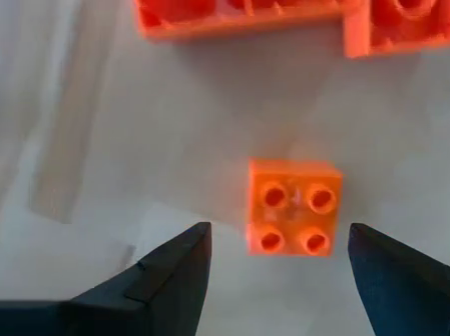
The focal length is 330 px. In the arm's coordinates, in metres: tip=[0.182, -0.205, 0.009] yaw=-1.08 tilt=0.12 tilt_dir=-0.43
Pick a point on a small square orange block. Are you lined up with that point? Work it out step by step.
Small square orange block: at (295, 209)
Spot straight below the gripper: (280, 224)
Offset right in the image: about 0.005 m
Offset up in the image: about 0.005 m
Image right, in the arm's axes = (cos(yaw), sin(yaw)) = (cos(-1.08), sin(-1.08)) = (0.471, -0.882)
Image up, in the arm's axes = (-sin(yaw), cos(yaw)) = (0.882, 0.471)
Move = offset right * image right + offset up * image up = 0.005 * (0.471, -0.882) + 0.005 * (0.882, 0.471) = (0.007, -0.002) m
Target = tip + move = (0.182, -0.205) + (0.007, -0.002) = (0.189, -0.207) m
Distance to move = sqrt(0.007^2 + (-0.002)^2) = 0.007 m
Lined up (within 0.02 m)? 0.007 < 0.02, so yes
